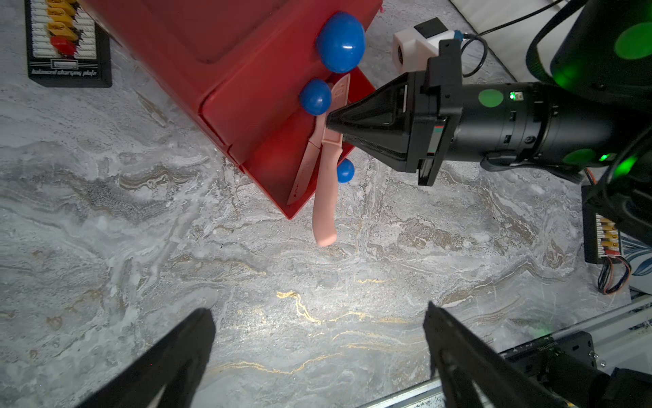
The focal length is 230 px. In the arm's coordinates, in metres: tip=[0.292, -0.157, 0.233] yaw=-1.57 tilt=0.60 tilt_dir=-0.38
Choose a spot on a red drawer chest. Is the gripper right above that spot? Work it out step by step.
Red drawer chest: at (218, 53)
Spot straight below the gripper: (281, 247)
Offset right in the picture ≈ -0.046 m
Offset up in the picture ≈ 0.113 m
Picture right, in the arm's axes = (cos(yaw), sin(yaw)) = (cos(-1.57), sin(-1.57)) = (0.001, -1.000)
Picture up, in the arm's axes = (-sin(yaw), cos(yaw)) = (1.000, 0.001)
Move = offset right × picture right + offset up × picture up = -0.046 × (0.001, -1.000) + 0.113 × (1.000, 0.001) = (0.113, 0.046) m
New position = tip + move = (0.292, -0.157) + (0.113, 0.046) = (0.405, -0.111) m
Length of the move = √(0.113² + 0.046²) = 0.122 m
Lined up (within 0.02 m)? 0.122 ≥ 0.02, so no
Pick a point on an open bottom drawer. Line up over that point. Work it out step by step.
Open bottom drawer: at (270, 167)
Spot straight below the gripper: (281, 247)
Offset right in the picture ≈ -0.016 m
Offset up in the picture ≈ 0.101 m
Picture right, in the arm's axes = (cos(yaw), sin(yaw)) = (cos(-1.57), sin(-1.57)) = (0.001, -1.000)
Picture up, in the arm's axes = (-sin(yaw), cos(yaw)) = (1.000, 0.001)
Move = offset right × picture right + offset up × picture up = -0.016 × (0.001, -1.000) + 0.101 × (1.000, 0.001) = (0.101, 0.016) m
New position = tip + move = (0.292, -0.157) + (0.101, 0.016) = (0.393, -0.141) m
Length of the move = √(0.101² + 0.016²) = 0.102 m
Lined up before the move (within 0.02 m)? 0.102 ≥ 0.02, so no
